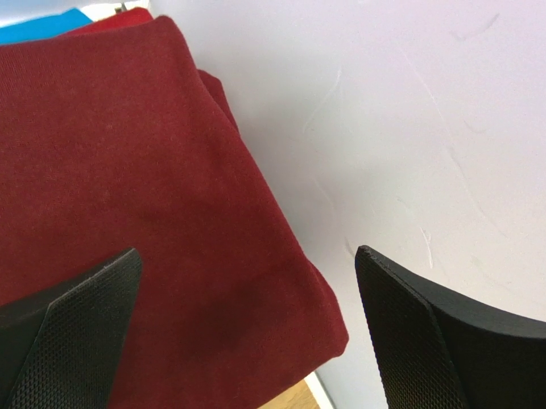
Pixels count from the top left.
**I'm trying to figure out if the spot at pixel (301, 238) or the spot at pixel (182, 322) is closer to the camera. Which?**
spot at pixel (182, 322)

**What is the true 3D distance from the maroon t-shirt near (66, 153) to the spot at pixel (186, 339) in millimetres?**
113

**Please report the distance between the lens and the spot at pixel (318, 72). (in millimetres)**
230

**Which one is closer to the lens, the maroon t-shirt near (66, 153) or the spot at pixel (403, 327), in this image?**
spot at pixel (403, 327)

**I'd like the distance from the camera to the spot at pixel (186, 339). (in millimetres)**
188

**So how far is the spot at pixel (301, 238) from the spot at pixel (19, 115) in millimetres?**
206

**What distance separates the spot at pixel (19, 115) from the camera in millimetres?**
174

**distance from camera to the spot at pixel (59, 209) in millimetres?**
177

